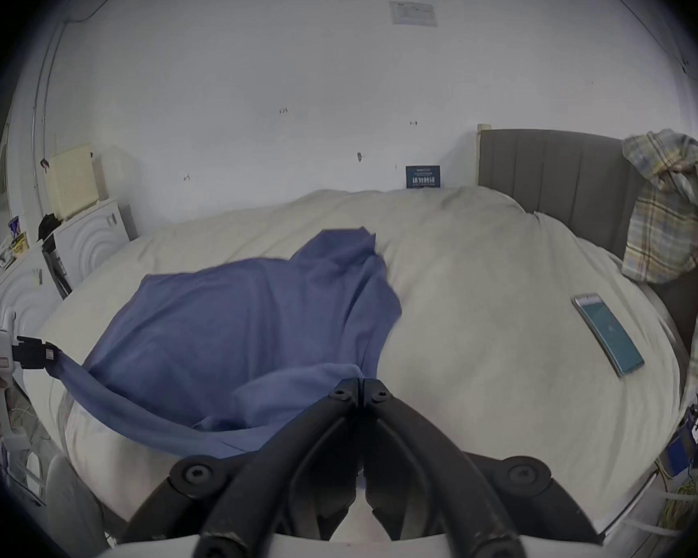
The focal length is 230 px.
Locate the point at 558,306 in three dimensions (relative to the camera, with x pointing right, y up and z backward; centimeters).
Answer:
(32.1, -4.2, -25.7)

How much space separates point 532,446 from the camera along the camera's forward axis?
0.423 ft

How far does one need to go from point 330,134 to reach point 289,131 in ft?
0.665

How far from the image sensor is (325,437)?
0.217ft

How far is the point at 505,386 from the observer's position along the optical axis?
0.190 meters

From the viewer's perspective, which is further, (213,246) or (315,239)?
(213,246)

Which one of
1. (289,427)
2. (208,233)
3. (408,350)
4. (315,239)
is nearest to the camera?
(289,427)

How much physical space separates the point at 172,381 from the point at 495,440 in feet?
1.232

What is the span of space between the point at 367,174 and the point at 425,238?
2.326ft

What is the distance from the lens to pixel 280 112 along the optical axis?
89.1 cm

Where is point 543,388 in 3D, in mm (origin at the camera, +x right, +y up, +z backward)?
(210, -120, -172)

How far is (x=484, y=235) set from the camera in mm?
464

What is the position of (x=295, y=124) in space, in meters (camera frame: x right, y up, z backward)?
(-0.260, 0.732, -0.924)

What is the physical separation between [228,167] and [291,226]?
0.722 meters

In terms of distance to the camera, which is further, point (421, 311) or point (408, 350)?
point (421, 311)

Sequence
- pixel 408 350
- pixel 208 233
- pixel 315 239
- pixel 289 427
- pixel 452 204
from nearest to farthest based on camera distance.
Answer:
pixel 289 427 → pixel 408 350 → pixel 315 239 → pixel 452 204 → pixel 208 233

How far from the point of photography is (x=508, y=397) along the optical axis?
17.9 cm

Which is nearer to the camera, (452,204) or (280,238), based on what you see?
(280,238)

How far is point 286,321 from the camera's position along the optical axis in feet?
1.054

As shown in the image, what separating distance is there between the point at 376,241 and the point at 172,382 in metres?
0.455

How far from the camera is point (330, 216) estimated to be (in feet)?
2.339

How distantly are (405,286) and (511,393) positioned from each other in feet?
0.724

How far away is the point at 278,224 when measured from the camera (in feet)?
2.329
